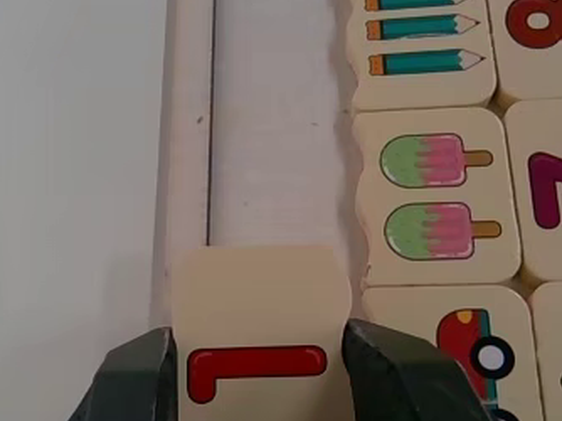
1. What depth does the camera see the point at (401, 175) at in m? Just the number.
0.128
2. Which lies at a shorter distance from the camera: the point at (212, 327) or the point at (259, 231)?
point at (212, 327)
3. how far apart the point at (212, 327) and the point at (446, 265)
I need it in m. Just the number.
0.046
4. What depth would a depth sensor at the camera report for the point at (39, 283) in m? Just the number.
0.126
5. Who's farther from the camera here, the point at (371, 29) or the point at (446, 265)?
point at (371, 29)
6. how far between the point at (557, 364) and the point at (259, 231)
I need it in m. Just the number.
0.056
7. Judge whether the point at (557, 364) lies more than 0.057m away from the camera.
yes
